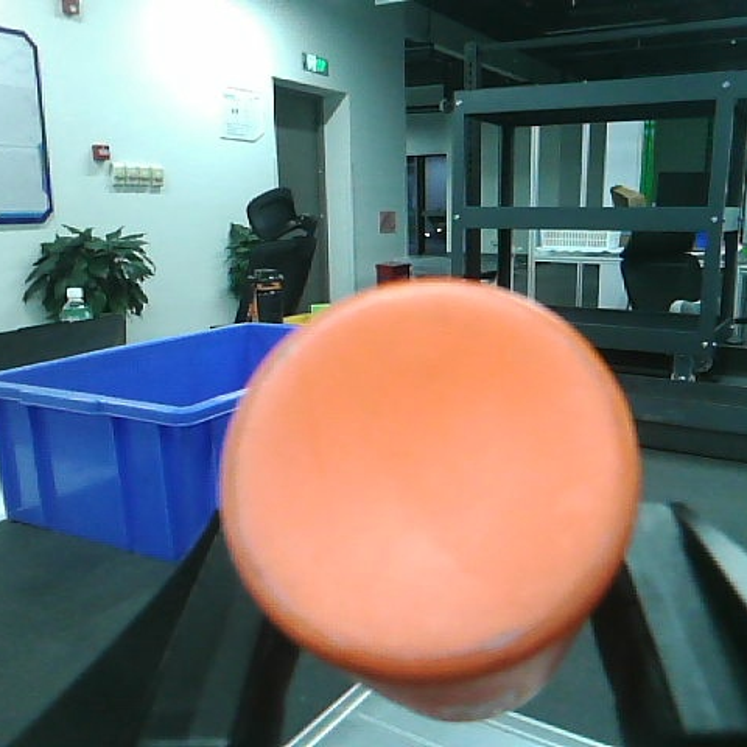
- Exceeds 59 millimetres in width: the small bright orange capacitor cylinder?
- No.
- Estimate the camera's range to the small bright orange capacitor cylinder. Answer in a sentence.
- Measured from the camera, the small bright orange capacitor cylinder is 83 millimetres away.
